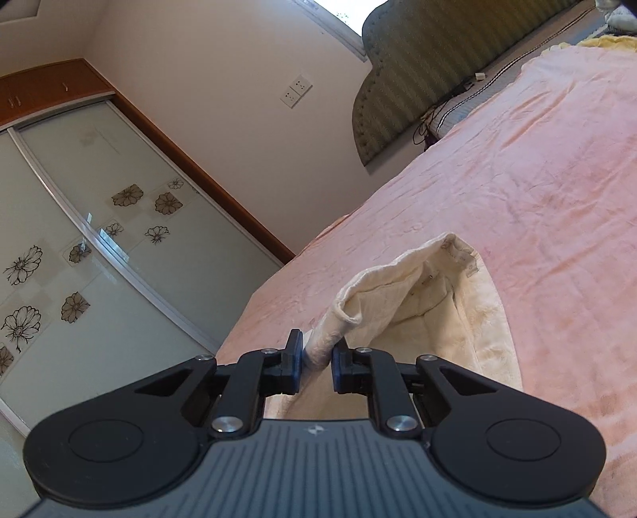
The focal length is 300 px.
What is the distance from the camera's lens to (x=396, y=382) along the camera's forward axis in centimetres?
7.6

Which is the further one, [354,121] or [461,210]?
[354,121]

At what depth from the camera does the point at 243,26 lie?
3.803 ft

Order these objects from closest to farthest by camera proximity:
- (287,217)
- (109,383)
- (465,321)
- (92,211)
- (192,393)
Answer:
(192,393), (465,321), (109,383), (92,211), (287,217)

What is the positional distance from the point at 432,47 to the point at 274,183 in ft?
3.706

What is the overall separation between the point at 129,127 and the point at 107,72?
55.6 centimetres

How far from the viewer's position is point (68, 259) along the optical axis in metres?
0.883

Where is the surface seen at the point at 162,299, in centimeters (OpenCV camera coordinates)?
(-65.1, 13.3, 113.2)

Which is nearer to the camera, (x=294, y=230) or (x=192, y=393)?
(x=192, y=393)

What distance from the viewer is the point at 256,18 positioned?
1.125 metres

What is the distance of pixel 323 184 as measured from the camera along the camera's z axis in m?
1.578

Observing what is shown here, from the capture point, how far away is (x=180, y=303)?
47.60 inches

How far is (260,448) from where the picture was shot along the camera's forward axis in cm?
5.0

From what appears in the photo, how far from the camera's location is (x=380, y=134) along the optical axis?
1316 mm

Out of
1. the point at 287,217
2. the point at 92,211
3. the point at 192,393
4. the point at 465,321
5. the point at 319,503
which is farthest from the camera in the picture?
the point at 287,217

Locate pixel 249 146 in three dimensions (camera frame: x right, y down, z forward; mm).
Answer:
(-385, -680, 1551)

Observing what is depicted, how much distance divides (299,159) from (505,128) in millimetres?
1245

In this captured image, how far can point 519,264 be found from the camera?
22.6 centimetres

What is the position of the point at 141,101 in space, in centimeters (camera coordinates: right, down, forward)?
(-115.5, -109.2, 148.2)

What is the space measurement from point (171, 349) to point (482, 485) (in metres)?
1.204

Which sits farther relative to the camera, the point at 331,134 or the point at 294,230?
the point at 294,230

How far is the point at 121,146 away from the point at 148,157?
20.0 centimetres

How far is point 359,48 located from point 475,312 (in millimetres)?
1435
